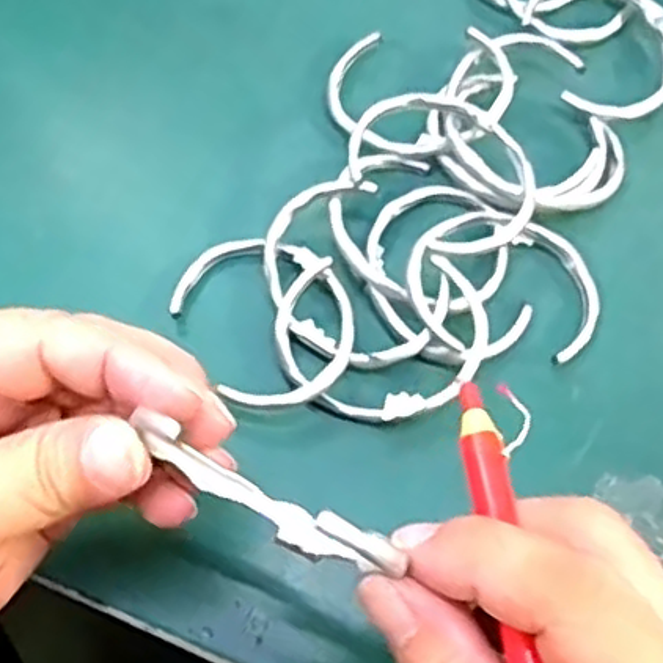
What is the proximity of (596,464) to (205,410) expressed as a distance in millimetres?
142

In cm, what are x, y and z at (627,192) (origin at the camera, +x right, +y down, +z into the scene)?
(10.9, -5.1, 33.6)

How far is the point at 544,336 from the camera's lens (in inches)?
12.24

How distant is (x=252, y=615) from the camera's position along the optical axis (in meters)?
0.27

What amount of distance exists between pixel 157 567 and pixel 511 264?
0.517 ft

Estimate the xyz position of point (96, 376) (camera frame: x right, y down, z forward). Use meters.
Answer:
(-0.054, 0.010, 0.207)

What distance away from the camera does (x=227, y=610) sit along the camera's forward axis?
275 millimetres

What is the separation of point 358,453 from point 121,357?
10.8 cm

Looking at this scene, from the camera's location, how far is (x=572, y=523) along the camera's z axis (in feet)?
0.65

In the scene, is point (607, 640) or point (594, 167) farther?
point (594, 167)

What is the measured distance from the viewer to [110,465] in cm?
20.2

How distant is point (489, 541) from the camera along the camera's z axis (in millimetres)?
182

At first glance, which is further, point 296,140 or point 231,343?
point 296,140

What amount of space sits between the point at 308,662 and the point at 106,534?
0.07 metres

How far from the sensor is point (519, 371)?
30.5 cm

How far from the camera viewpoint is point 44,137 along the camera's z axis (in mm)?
338

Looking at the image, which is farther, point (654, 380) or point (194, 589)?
point (654, 380)

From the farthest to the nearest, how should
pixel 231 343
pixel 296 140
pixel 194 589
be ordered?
pixel 296 140
pixel 231 343
pixel 194 589

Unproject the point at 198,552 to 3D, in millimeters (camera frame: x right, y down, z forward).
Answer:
(-42, 70, 283)

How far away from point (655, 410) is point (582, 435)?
0.088 feet

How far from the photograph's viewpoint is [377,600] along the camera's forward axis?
0.19 m

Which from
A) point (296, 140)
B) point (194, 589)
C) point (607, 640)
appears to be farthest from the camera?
point (296, 140)

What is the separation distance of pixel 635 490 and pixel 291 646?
119mm
